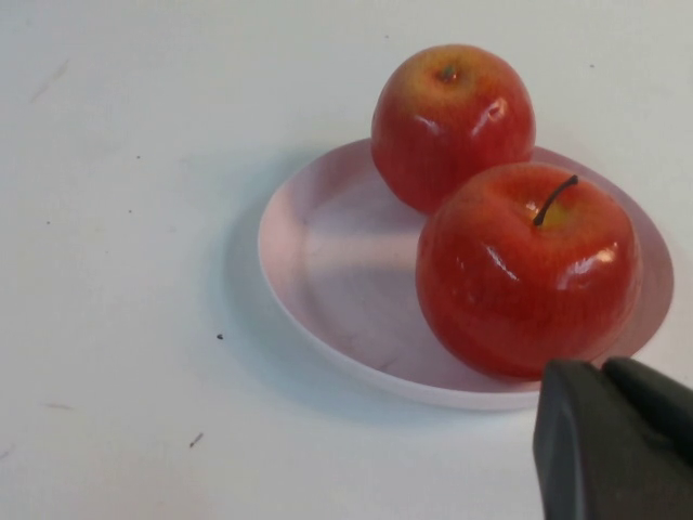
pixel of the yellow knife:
Not visible.
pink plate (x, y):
column 324, row 270
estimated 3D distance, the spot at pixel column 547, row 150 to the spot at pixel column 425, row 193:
0.090 meters.
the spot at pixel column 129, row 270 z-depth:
0.318 meters.
